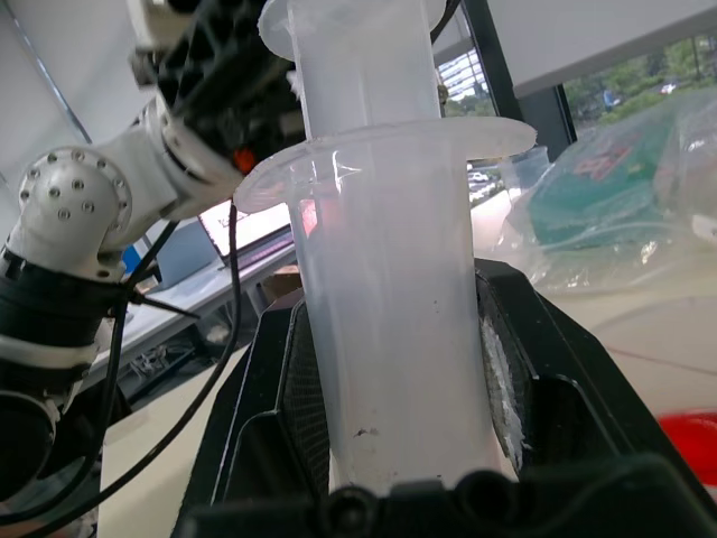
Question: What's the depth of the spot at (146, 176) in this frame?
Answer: ~8.7 in

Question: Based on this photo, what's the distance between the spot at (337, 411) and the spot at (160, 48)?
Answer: ~4.8 in

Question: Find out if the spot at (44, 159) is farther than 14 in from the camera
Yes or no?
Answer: no

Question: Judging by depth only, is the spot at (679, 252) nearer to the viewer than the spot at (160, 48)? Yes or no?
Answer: no

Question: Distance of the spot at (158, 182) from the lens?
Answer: ~8.8 in

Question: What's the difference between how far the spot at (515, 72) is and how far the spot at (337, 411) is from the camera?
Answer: ~29.1 in

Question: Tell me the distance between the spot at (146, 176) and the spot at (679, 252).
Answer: ~16.9 in

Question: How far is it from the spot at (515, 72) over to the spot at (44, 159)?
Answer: ~32.4 in

